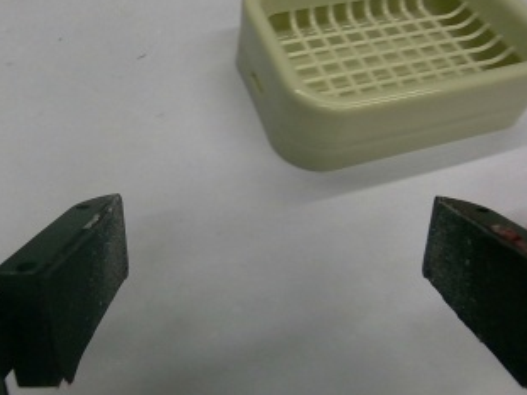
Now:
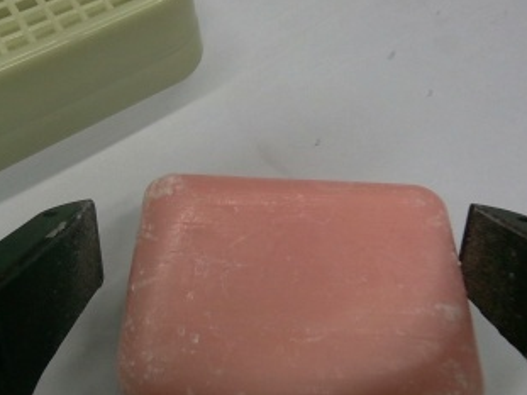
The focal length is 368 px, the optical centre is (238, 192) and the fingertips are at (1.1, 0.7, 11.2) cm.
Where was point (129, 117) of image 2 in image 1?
[466, 146]
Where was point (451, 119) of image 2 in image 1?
out of view
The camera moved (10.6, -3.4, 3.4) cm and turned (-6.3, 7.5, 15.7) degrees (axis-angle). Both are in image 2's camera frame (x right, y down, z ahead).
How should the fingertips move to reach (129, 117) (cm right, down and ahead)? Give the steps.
Same point in image 1: (466, 146)
Lens distortion: small
Corrected for the turn = (466, 146) rotated by (6.3, -7.5, -15.7) degrees = (385, 57)
Parallax in x = 385 − 129 = 256 px
Pixels from centre = 385 − 238 = 147 px
Depth = (focal length × move right − pixels from centre × move ahead) ÷ parallax = (368 × 10.6 − 147 × 3.4) ÷ 256 = (3900.8 − 499.8) ÷ 256 = 3401 ÷ 256 = 13.3 cm
Right of the camera = (x − centre x) × depth ÷ focal length = (129 − 238) × 13.3 ÷ 368 = -3.9 cm
Down from the camera = (y − centre y) × depth ÷ focal length = (117 − 192) × 13.3 ÷ 368 = -2.7 cm
From the fingertips = (right, down, depth) − fingertips = (-3.9, -2.7, 13.3) − (1.1, 0.7, 11.2) = (-5.0, -3.4, 2.1) cm
Between the fingers? no
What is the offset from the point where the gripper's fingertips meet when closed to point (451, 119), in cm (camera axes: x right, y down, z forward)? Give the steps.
Same point in image 1: out of view, so can't triangulate
Estimated depth ≈ 13.4 cm
Right of the camera = (x − centre x) × depth ÷ focal length = (451 − 238) × 13.4 ÷ 368 = 7.8 cm
Down from the camera = (y − centre y) × depth ÷ focal length = (119 − 192) × 13.4 ÷ 368 = -2.7 cm
From the fingertips = (right, down, depth) − fingertips = (7.8, -2.7, 13.4) − (1.1, 0.7, 11.2) = (6.7, -3.4, 2.2) cm
Between the fingers? no
